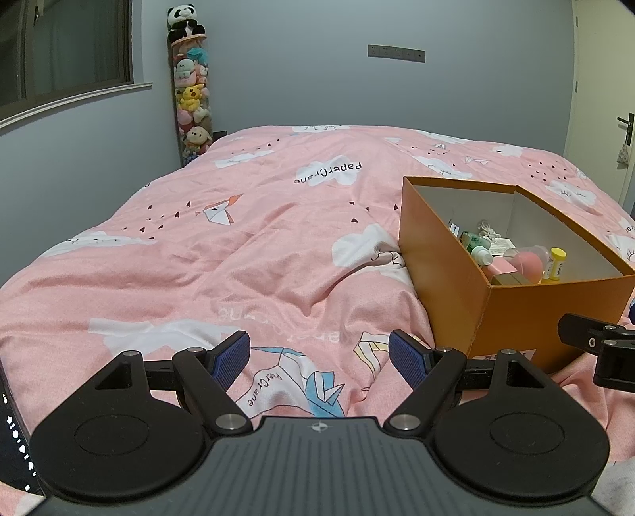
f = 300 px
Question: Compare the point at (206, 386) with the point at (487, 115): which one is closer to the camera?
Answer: point at (206, 386)

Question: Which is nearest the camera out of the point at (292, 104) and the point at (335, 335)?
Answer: point at (335, 335)

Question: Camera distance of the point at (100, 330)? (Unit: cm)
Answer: 22.2

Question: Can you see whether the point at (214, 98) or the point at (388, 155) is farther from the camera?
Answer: point at (214, 98)

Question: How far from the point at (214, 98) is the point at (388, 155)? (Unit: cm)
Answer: 183.9

